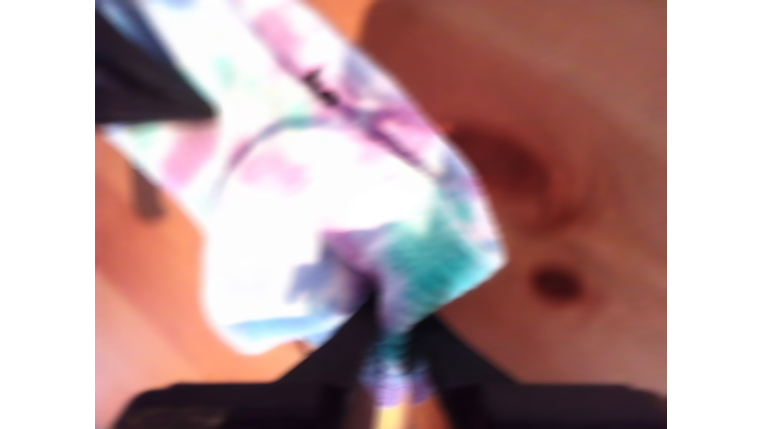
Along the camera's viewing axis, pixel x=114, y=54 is 11.9 cm out.
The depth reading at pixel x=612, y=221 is 11.1 cm.
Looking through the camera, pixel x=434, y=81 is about 12.3 cm away.
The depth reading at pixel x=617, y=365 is 11.6 cm.
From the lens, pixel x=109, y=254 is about 19.5 cm away.
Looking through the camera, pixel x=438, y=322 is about 10.4 cm away.
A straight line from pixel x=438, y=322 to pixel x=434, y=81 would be 7.0 cm long.
